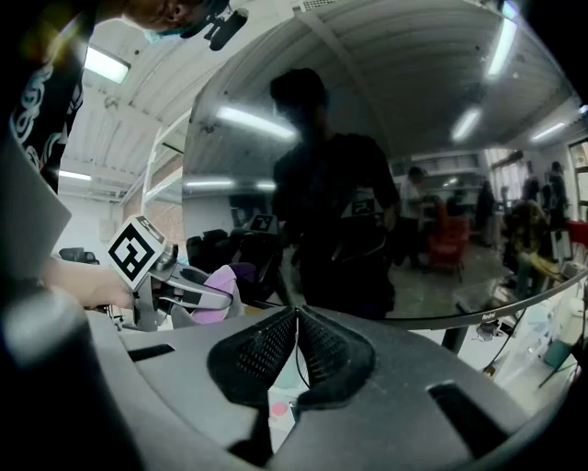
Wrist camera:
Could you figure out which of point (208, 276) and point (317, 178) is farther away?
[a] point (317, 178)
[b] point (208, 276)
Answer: b
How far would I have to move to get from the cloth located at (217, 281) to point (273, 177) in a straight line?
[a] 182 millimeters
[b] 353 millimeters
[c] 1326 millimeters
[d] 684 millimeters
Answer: a
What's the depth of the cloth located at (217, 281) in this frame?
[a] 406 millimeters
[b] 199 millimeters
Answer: b
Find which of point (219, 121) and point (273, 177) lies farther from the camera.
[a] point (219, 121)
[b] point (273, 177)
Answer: a
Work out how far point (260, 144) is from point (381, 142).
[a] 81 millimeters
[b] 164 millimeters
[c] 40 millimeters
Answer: b
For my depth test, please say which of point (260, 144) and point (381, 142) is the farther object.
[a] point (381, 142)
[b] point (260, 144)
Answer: b
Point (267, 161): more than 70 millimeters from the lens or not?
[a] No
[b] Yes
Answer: b
